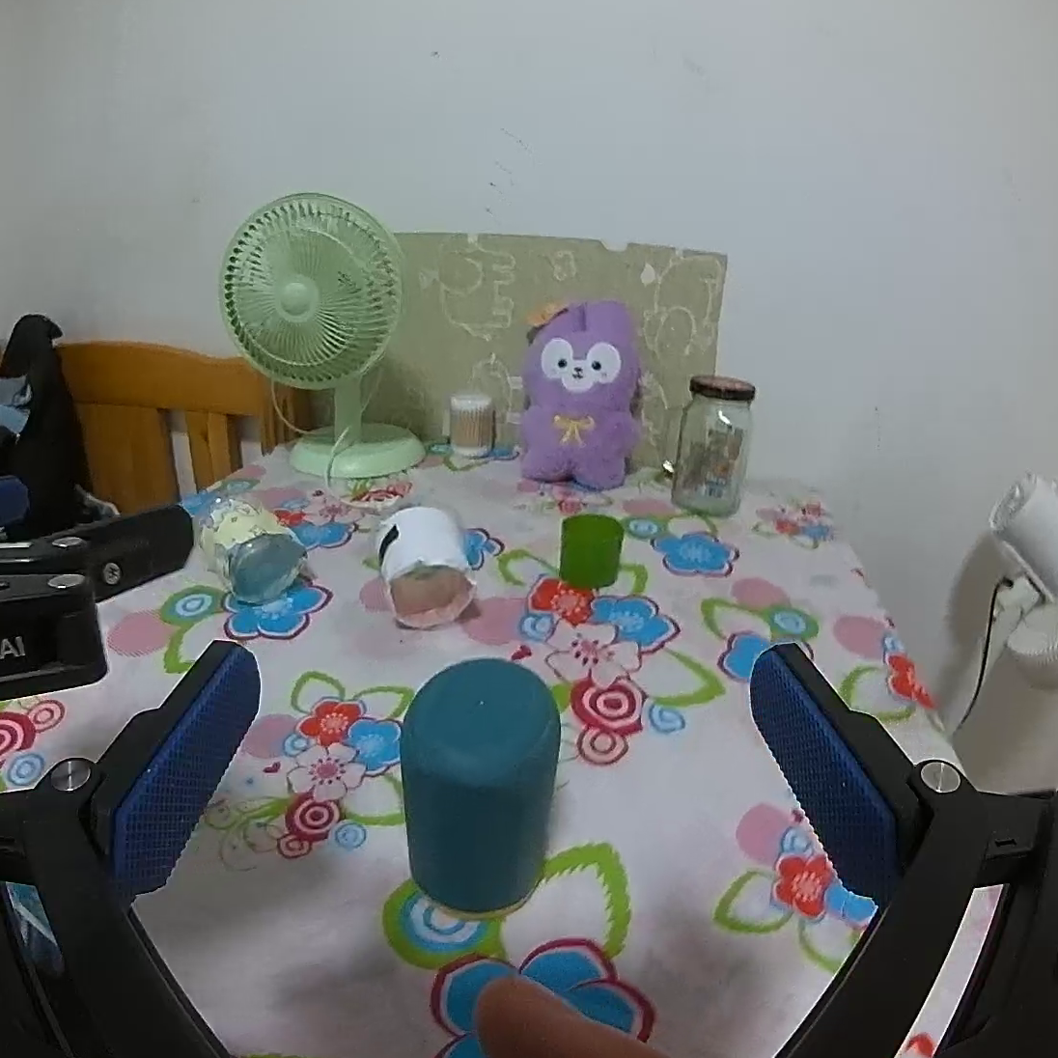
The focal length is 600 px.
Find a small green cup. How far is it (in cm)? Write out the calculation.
Position in the image: (591, 551)
Edge pixels: (560, 549), (621, 553)
Size in the image = √((621 − 560)² + (553 − 549)²) = 61 px
Actual size ≈ 4.9 cm
Depth = focal length × actual size ÷ size in the image = 600 × 4.9 ÷ 61 = 48.2 cm
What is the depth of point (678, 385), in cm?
72.9
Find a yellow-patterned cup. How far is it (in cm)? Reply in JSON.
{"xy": [248, 549], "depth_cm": 40.7}
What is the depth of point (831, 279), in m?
0.634
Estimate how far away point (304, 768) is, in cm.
28.1
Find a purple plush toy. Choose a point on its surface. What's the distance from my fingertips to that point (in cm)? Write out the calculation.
Where the fingertips would meet: at (508, 642), depth ≈ 12.9 cm
Purple plush toy: at (581, 400), depth ≈ 66.2 cm
Ahead = object depth − fingertip depth = 66.2 − 12.9 = 53.3 cm
Right of the fingertips ≈ 8.7 cm
Down from the fingertips ≈ -12.5 cm
Straight-line distance = √(ahead² + right² + down²) = √(53.3² + 8.7² + (-12.5)²) = 55.4 cm
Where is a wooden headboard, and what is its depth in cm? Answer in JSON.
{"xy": [161, 409], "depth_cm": 91.0}
